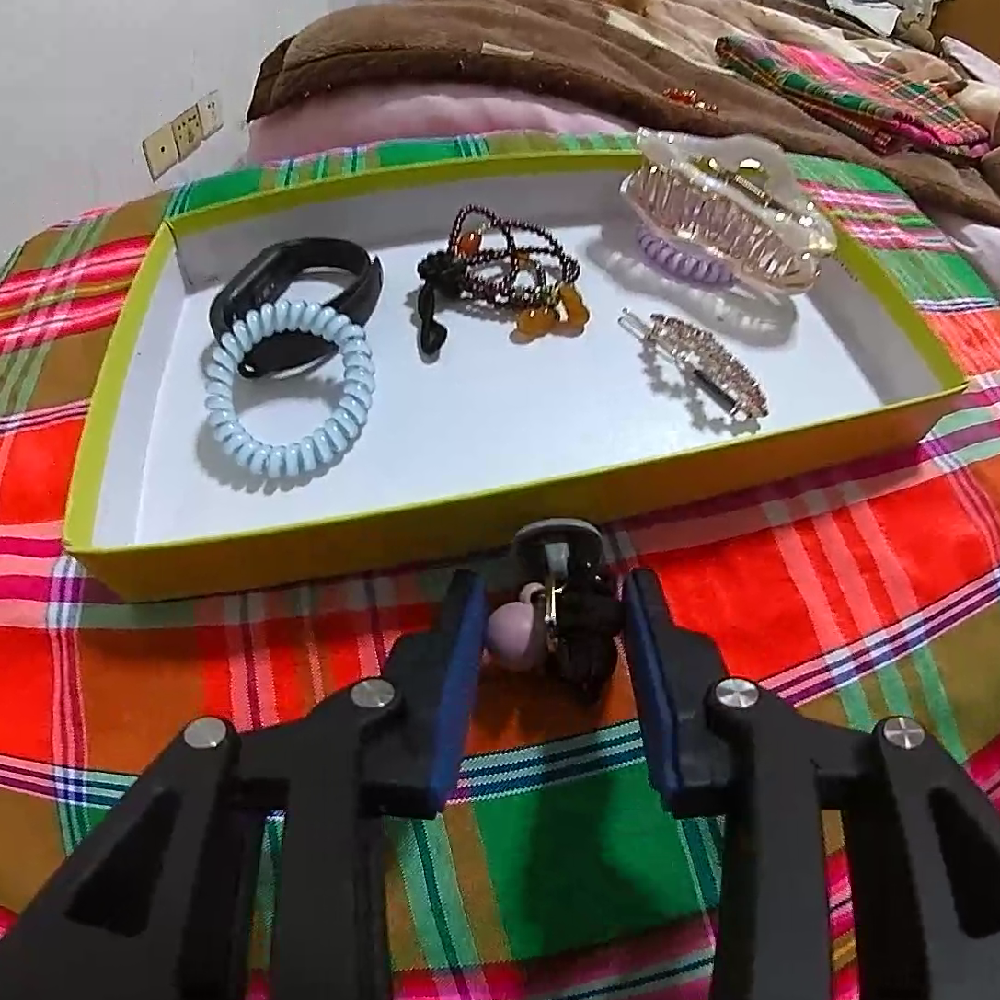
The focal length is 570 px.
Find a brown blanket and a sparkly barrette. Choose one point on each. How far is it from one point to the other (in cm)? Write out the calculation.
Brown blanket: at (597, 28), depth ~ 47.8 cm
Sparkly barrette: at (684, 344), depth ~ 19.1 cm
Difference in the image plane ~ 39.8 cm
Depth difference = 47.8 - 19.1 = 28.7 cm
Distance = sqrt(difference in the image plane**2 + depth difference**2) = sqrt(39.8**2 + 28.7**2) = 49.1 cm
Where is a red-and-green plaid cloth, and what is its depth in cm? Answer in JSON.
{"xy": [873, 103], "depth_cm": 46.0}
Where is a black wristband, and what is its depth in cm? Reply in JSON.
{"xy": [275, 265], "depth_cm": 18.7}
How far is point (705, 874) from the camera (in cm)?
10.0
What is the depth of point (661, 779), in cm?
6.9
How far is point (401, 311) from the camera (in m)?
0.20
